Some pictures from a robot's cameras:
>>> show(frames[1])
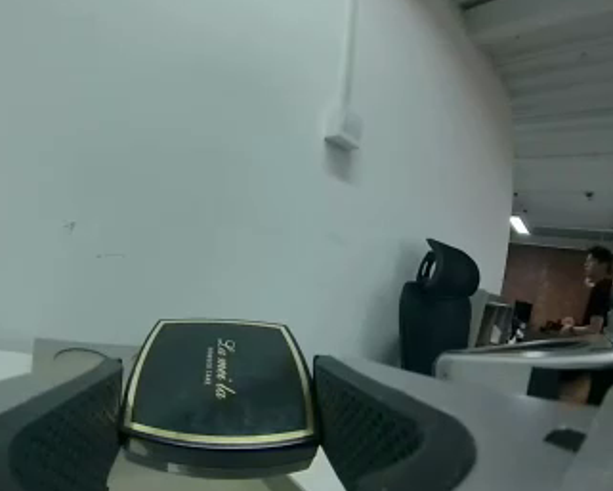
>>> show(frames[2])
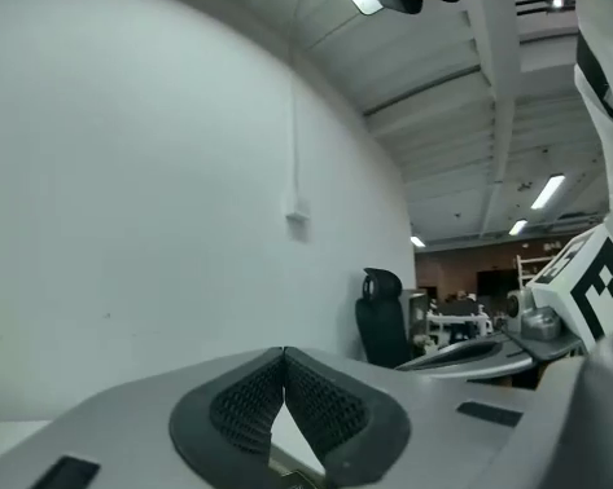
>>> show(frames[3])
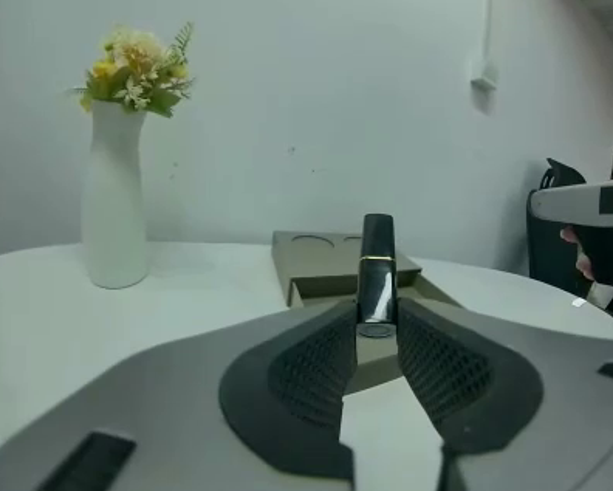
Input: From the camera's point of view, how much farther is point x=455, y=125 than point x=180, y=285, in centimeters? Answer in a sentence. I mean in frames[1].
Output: How much farther point x=455, y=125 is than point x=180, y=285 from the camera: 76.0 centimeters.
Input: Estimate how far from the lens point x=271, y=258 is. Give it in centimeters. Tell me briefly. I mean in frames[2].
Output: Along the camera's viewing axis, point x=271, y=258 is 60.3 centimeters out.
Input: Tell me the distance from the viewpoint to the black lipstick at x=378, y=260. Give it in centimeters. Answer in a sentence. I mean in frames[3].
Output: The z-distance from the camera to the black lipstick at x=378, y=260 is 12.9 centimeters.
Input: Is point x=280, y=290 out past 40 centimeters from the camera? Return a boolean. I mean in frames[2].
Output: true
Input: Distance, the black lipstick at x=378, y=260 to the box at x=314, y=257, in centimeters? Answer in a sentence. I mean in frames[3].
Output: The vector from the black lipstick at x=378, y=260 to the box at x=314, y=257 has a length of 28.7 centimeters.
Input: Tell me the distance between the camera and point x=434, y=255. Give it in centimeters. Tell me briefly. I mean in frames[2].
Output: The distance between the lens and point x=434, y=255 is 541.6 centimeters.
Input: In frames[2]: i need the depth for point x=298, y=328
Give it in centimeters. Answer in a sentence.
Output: The estimated depth of point x=298, y=328 from the camera is 64.4 centimeters.
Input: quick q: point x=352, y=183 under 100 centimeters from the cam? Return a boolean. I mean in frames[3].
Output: true
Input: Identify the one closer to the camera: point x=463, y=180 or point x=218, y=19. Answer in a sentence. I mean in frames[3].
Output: Weighing point x=463, y=180 against point x=218, y=19 for camera distance, the nearer is point x=218, y=19.
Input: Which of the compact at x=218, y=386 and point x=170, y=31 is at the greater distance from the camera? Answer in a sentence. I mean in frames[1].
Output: From the camera's viewpoint, the farther of the compact at x=218, y=386 and point x=170, y=31 is point x=170, y=31.
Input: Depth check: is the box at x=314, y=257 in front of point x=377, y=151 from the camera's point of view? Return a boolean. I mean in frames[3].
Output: true
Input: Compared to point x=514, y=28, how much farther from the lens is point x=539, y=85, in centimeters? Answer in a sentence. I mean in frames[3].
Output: With point x=514, y=28 set to zero depth, point x=539, y=85 sits at 9.9 centimeters.
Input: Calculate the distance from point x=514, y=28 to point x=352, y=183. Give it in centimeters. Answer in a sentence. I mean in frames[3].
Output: A straight line from point x=514, y=28 to point x=352, y=183 would be 90.7 centimeters long.
